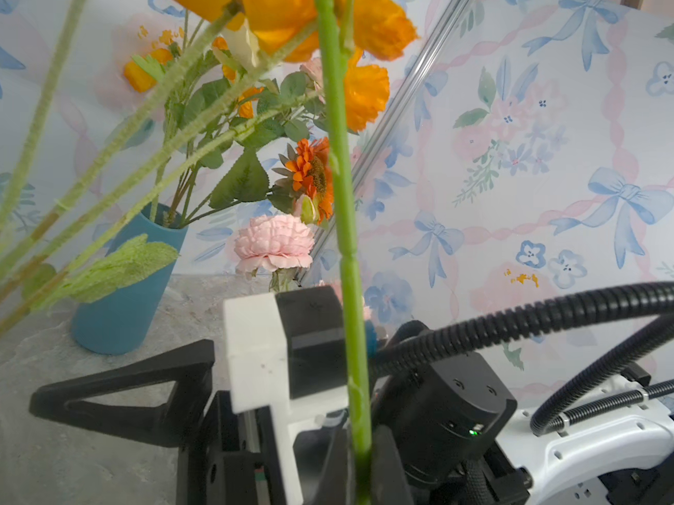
Operator: Depth to pixel 600,31, please.
Robot: 0.688 metres
Operator: How far back from the lens is pixel 592,124?
Robot: 0.692 metres
Operator: Is pixel 631,156 further away from the camera than pixel 149,19?
Robot: yep
